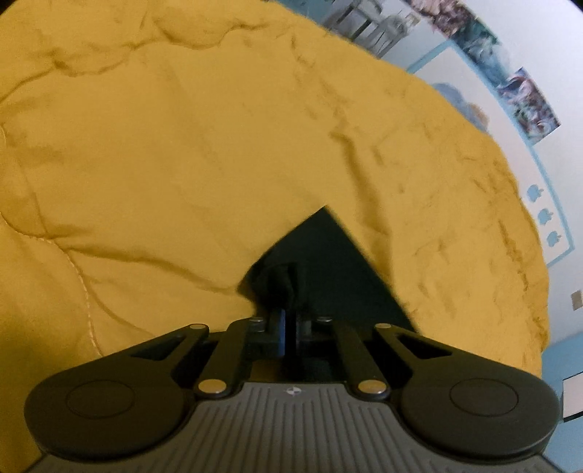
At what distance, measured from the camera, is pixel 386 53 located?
1218 millimetres

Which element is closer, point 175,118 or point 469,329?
point 175,118

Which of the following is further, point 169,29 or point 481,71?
point 481,71

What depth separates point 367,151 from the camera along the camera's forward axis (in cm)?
28.4

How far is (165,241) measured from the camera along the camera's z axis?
124 millimetres

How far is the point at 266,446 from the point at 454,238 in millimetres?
444

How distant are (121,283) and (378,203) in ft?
0.730

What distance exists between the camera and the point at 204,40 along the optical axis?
196mm

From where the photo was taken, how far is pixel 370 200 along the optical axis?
9.56 inches

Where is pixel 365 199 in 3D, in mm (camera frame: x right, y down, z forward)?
(68, -42, 240)

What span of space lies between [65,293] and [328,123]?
26.8cm

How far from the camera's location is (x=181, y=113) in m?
0.158

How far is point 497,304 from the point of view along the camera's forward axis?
0.443 metres

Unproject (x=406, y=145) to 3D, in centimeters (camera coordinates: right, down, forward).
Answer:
(20.0, -17.3, 41.6)

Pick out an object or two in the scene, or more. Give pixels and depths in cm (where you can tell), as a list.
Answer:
- yellow bedcover (182, 145): 15.0 cm
- pants (328, 262)

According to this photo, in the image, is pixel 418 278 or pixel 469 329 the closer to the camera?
pixel 418 278

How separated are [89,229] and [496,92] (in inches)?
69.16

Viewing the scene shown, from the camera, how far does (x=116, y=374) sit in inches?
2.19
